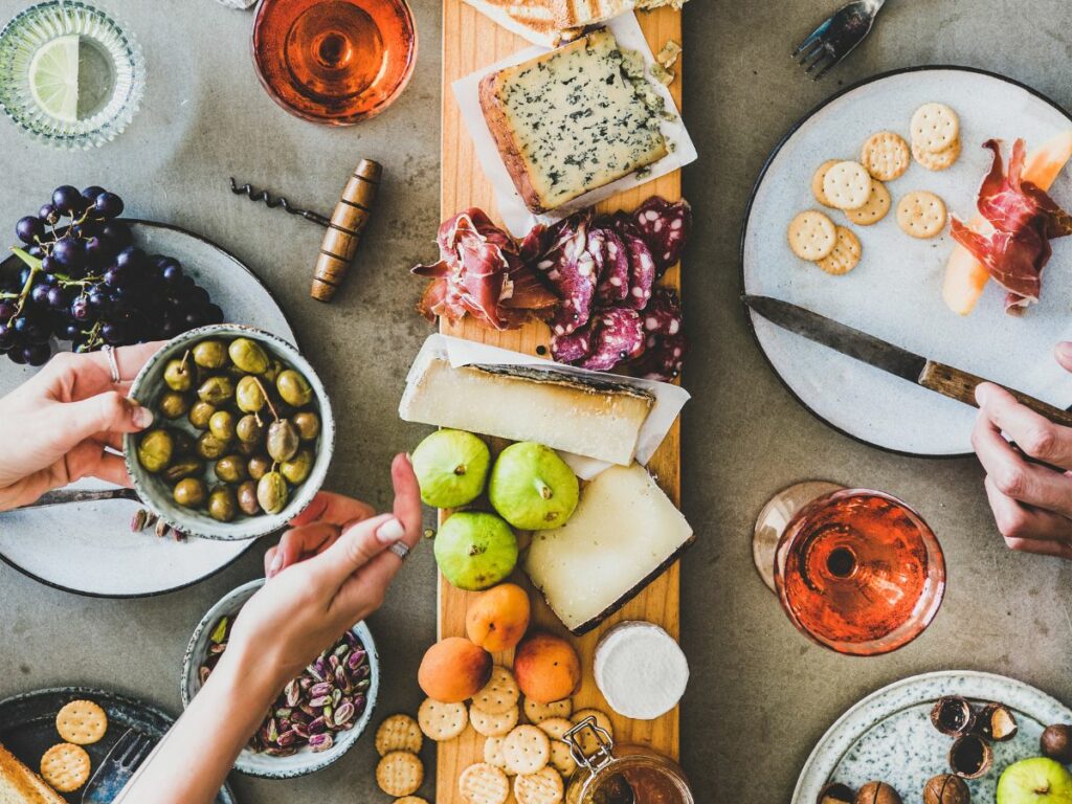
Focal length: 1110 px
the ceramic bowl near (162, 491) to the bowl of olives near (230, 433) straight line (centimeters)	5.0
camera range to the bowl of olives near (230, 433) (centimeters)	64.1
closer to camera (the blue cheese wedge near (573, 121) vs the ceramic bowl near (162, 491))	ceramic bowl
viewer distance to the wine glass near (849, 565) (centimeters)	75.0
